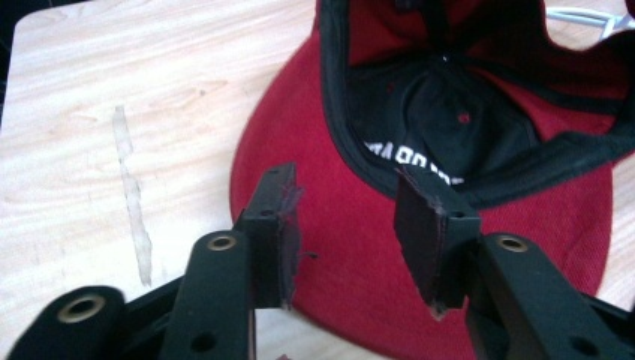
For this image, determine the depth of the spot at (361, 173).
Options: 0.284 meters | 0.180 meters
0.180 meters
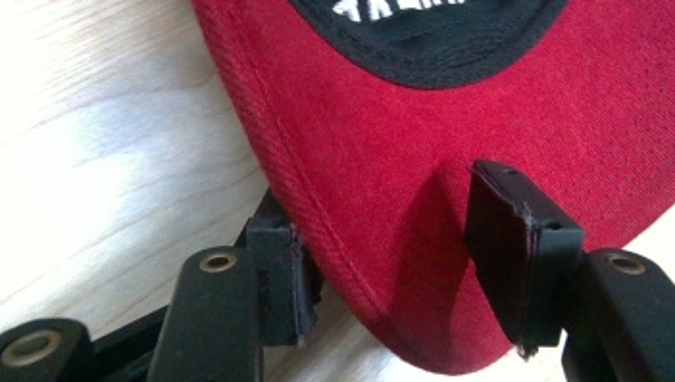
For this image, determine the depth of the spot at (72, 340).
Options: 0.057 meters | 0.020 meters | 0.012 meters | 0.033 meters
0.057 meters
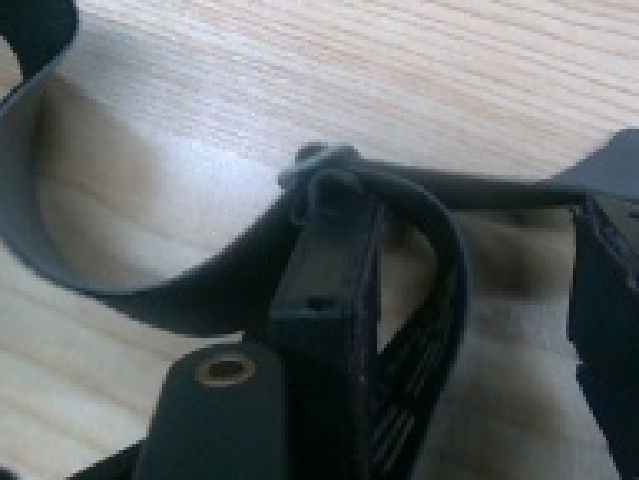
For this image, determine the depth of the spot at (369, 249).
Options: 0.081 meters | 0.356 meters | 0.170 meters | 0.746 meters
0.081 meters
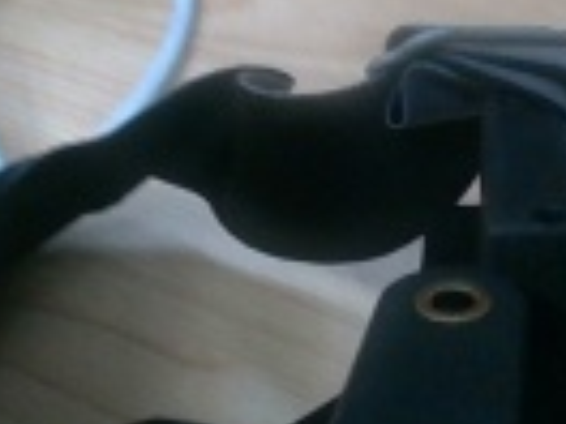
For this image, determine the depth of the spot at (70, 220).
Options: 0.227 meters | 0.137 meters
0.227 meters
